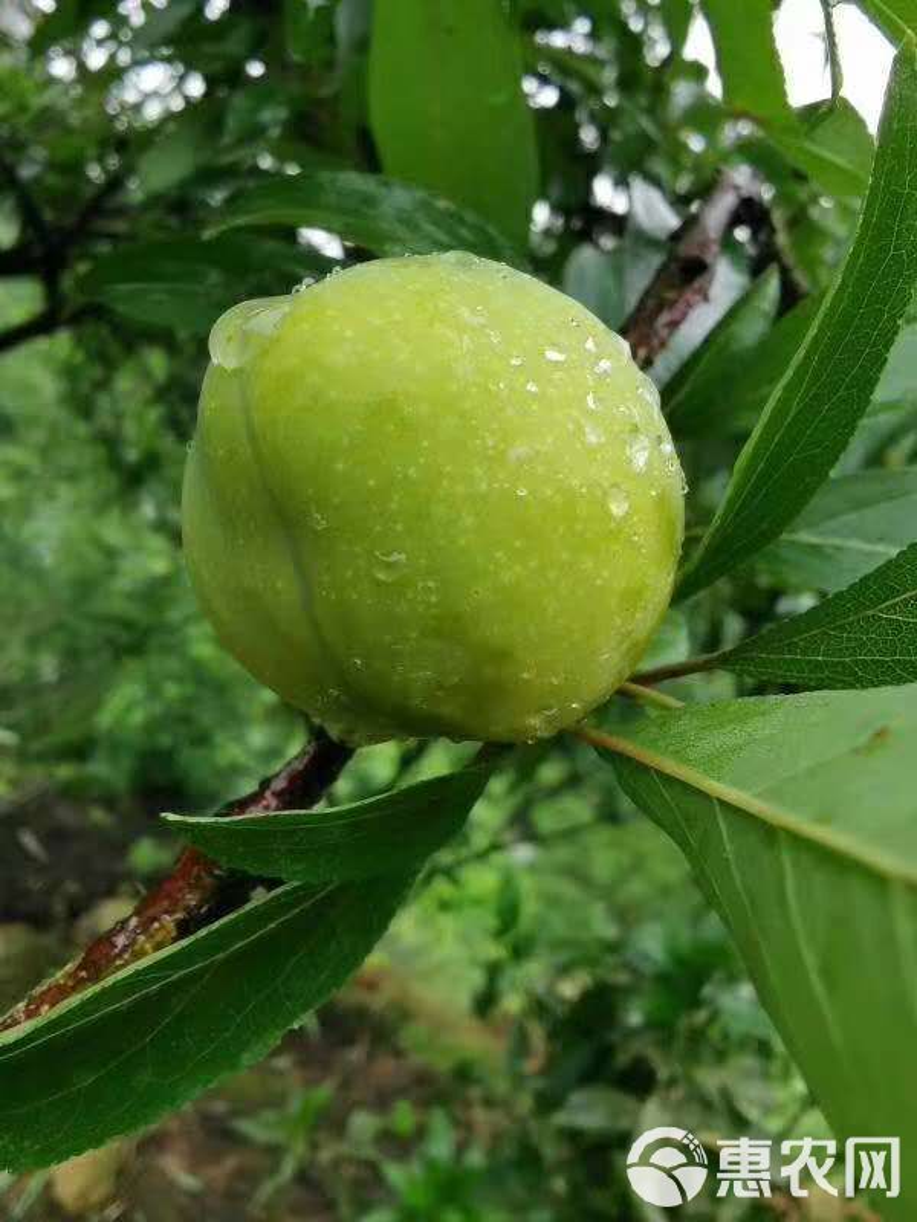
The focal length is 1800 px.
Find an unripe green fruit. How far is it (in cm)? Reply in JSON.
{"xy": [431, 501], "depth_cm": 16.3}
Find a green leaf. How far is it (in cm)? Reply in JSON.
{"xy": [343, 831], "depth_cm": 17.3}
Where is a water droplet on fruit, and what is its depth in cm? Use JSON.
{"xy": [246, 329], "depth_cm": 17.3}
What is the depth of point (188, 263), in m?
0.243
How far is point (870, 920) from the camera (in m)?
0.146
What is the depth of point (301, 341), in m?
0.166
